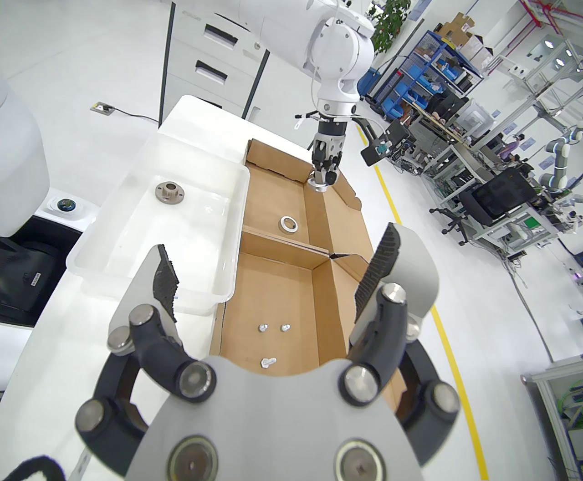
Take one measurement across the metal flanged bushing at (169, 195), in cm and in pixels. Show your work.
True span ~ 4.7 cm
Edges: (168, 204), (171, 181)
Span in pixels = sqrt((171 - 168)**2 + (204 - 181)**2) = 23 px
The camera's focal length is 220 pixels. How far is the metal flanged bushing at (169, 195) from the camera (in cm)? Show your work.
Distance from the camera = focal length * true span / span in pixels = 220 * 4.7 / 23 = 45.0 cm
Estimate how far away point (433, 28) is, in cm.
432.8
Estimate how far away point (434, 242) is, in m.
2.61
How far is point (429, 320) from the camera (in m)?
1.80
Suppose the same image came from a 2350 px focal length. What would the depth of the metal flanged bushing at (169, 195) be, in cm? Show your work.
Distance from the camera = focal length * true span / span in pixels = 2350 * 4.7 / 23 = 480.2 cm
